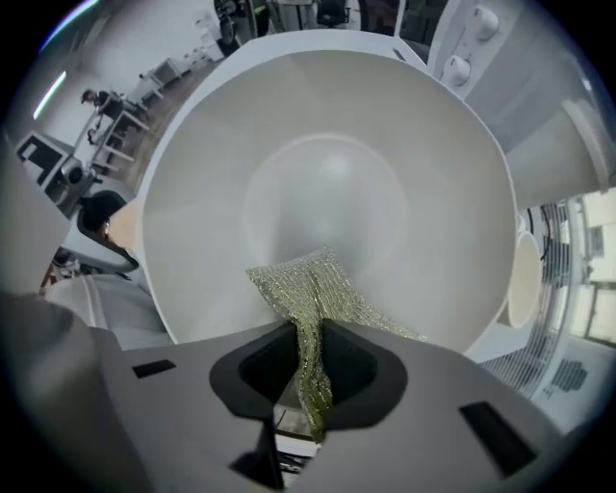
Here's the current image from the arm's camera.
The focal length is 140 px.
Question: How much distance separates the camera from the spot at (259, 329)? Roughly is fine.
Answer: 8 cm, roughly.

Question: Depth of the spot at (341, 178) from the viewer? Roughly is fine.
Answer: About 16 cm from the camera.

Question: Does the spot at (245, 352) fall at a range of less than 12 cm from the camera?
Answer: yes

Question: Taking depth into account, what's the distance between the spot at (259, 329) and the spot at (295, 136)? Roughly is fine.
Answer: Close to 20 cm.

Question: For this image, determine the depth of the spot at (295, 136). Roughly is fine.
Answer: Roughly 15 cm.

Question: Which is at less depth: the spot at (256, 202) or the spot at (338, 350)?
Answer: The spot at (338, 350) is closest.

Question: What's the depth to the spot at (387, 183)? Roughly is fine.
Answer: I'd estimate 14 cm.

